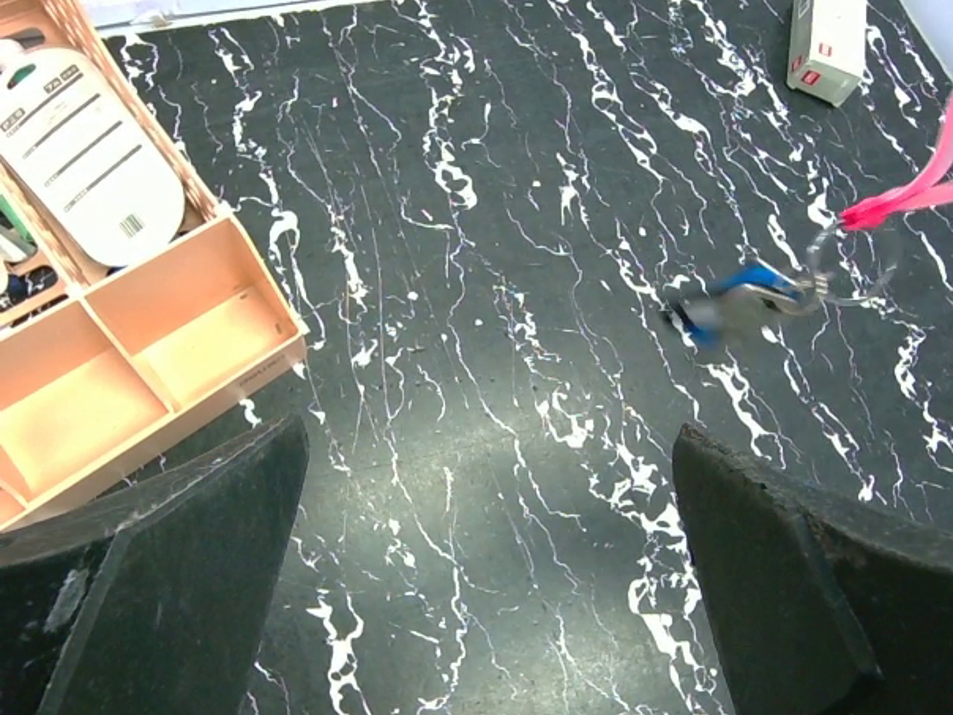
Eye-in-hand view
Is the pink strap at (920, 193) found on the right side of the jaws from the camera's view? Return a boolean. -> True
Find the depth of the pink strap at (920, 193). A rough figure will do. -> About 18cm.
